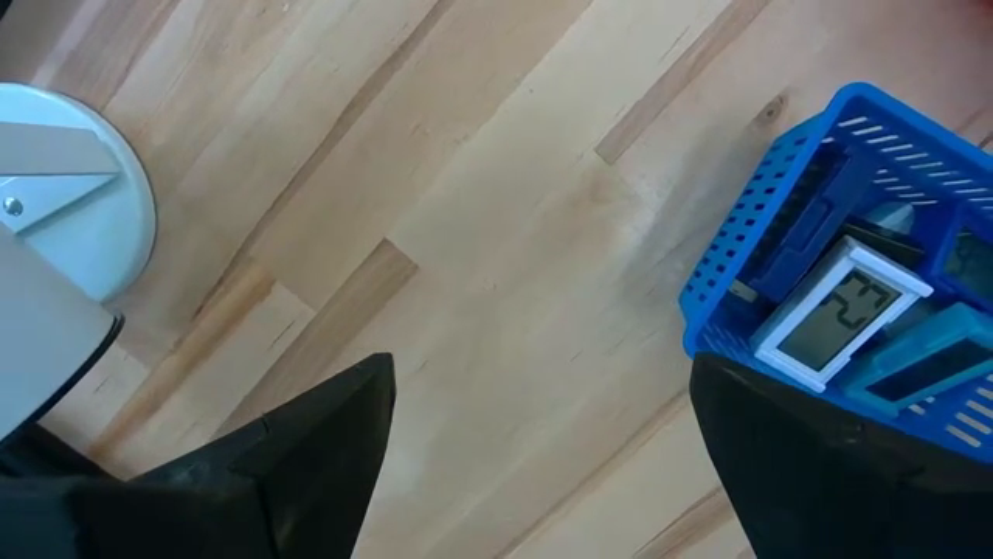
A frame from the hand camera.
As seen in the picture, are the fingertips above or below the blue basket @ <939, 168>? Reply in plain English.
The fingertips appear below the blue basket @ <939, 168> in the picture.

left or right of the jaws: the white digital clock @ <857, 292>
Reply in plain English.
That's right.

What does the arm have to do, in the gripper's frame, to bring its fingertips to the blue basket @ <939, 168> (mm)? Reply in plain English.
Move 157 millimetres right, 32 millimetres up and 98 millimetres forward.

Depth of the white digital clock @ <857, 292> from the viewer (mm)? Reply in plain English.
Somewhere near 205 millimetres.

